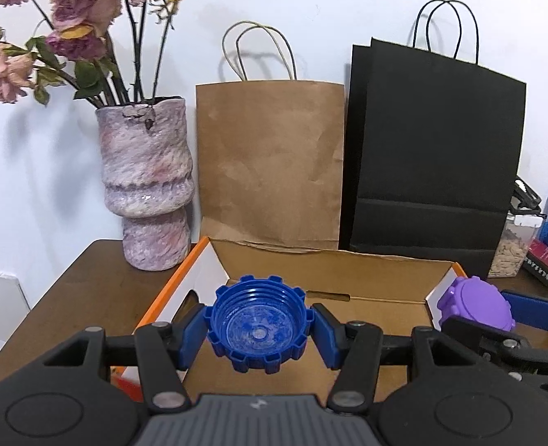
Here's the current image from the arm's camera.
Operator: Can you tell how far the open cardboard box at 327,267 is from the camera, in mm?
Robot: Looks like 368 millimetres.
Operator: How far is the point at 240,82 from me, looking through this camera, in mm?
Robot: 370 millimetres, roughly.
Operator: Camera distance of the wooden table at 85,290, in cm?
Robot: Estimated at 36.1 centimetres.
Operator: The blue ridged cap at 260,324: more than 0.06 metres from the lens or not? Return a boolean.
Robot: true
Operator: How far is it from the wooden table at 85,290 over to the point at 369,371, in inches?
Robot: Just about 16.2 inches.
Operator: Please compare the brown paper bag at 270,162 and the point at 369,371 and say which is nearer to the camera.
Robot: The point at 369,371 is nearer.
